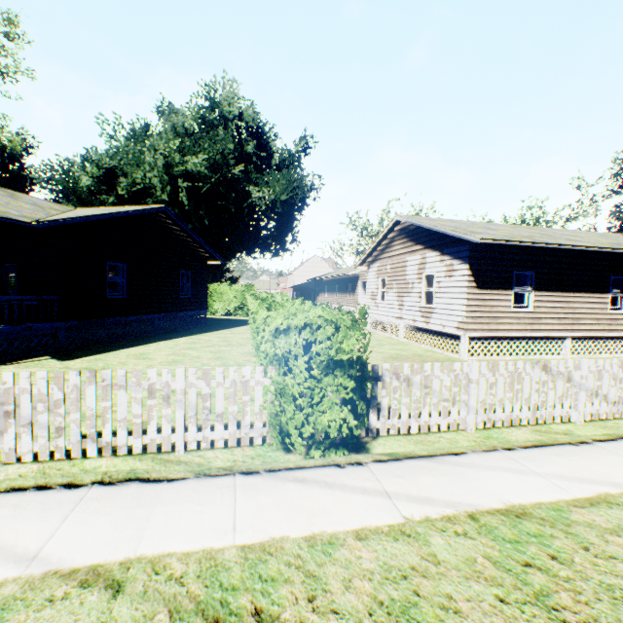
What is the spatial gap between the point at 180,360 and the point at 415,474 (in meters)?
8.88

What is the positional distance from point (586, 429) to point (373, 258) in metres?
16.1

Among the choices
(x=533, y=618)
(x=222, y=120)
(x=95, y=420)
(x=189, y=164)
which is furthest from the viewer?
(x=222, y=120)

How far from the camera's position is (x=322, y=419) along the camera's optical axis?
4391mm

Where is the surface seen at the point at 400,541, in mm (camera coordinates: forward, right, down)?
(2988, 854, 2209)

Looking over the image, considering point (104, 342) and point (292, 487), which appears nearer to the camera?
point (292, 487)

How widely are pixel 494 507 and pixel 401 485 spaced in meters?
1.01

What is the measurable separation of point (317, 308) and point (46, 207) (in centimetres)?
1537

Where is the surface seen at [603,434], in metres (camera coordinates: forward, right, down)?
(5.51, 5.16, 2.18)

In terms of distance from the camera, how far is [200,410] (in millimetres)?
6375

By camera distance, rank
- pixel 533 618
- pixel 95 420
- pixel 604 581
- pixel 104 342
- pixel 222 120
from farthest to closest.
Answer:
1. pixel 222 120
2. pixel 104 342
3. pixel 95 420
4. pixel 604 581
5. pixel 533 618

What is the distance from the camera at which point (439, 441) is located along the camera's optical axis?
17.4 feet

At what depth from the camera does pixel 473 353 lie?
12.4 meters

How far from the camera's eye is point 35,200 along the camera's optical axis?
577 inches

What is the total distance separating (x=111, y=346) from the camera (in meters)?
13.1

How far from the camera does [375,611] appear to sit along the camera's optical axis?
2320mm

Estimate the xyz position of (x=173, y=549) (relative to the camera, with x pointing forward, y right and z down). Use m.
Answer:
(2.83, -1.25, 2.17)

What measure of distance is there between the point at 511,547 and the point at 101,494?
4.32 metres

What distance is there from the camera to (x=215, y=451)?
4.77 meters

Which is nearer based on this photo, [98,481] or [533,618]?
[533,618]

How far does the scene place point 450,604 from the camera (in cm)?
239

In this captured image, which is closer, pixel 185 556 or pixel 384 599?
pixel 384 599

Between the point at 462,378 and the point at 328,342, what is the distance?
297cm
